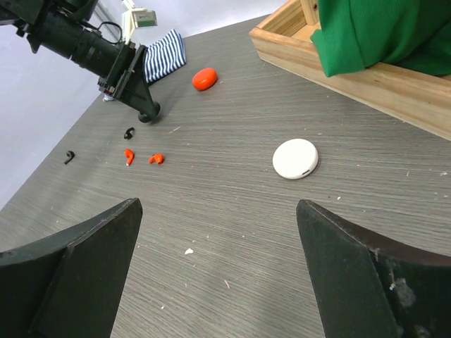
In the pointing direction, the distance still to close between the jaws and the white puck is 0.121 metres.
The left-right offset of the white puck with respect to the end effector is 0.081 metres to the right.
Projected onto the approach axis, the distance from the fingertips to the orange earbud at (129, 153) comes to 0.260 metres.
